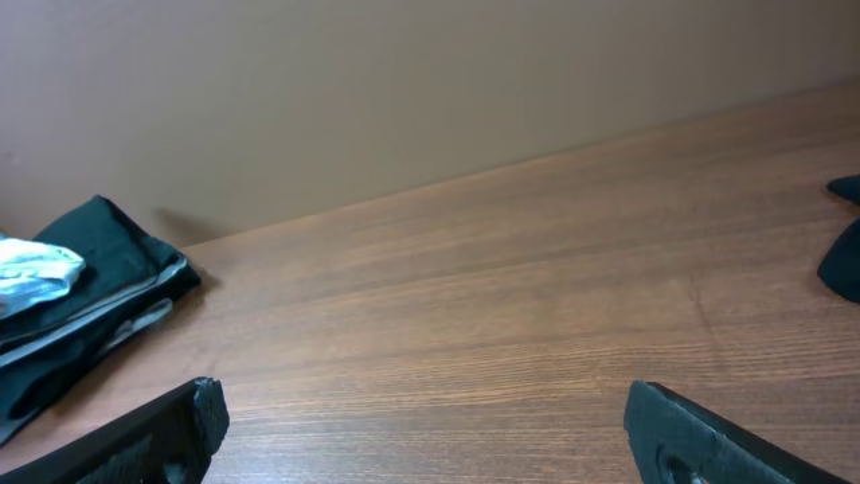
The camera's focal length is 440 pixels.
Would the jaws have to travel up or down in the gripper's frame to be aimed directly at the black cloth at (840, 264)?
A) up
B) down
B
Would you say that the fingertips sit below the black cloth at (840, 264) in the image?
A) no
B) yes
B
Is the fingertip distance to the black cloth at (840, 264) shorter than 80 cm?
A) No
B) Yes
B
